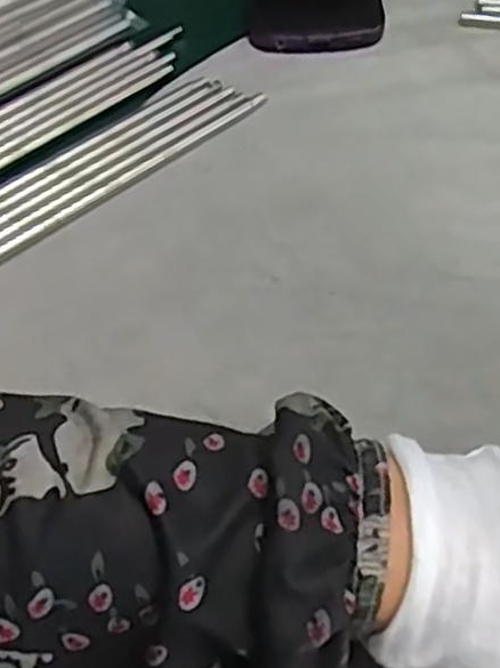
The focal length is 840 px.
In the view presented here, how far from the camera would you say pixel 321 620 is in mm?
228

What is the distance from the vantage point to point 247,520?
238 millimetres

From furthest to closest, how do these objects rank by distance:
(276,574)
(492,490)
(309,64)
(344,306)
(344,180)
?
(309,64) > (344,180) > (344,306) > (492,490) > (276,574)

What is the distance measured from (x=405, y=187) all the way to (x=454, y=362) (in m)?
0.099

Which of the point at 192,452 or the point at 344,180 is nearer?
the point at 192,452

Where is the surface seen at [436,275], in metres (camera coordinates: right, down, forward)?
(0.084, -0.026, 0.371)

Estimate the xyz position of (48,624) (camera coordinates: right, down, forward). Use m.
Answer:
(-0.054, 0.078, 0.241)

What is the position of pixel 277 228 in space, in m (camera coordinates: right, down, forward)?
(0.013, -0.049, 0.391)

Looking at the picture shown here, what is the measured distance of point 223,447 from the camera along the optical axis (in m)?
0.256

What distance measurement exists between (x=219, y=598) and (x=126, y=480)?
0.132 feet

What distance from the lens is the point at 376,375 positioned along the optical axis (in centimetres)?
34.2

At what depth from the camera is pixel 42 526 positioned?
0.768 ft

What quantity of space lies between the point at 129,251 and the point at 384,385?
0.431 ft

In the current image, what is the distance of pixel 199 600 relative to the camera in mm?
233

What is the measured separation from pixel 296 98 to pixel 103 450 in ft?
0.878

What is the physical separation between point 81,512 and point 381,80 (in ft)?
1.010

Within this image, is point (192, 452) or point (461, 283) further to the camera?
point (461, 283)

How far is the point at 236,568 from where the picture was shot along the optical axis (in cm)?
23.5

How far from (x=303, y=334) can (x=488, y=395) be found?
3.10 inches

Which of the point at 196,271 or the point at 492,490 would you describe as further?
the point at 196,271

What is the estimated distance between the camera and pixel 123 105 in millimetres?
446

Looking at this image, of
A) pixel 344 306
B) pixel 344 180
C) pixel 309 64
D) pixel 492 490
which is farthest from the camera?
pixel 309 64

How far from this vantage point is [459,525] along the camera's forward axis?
0.245 m
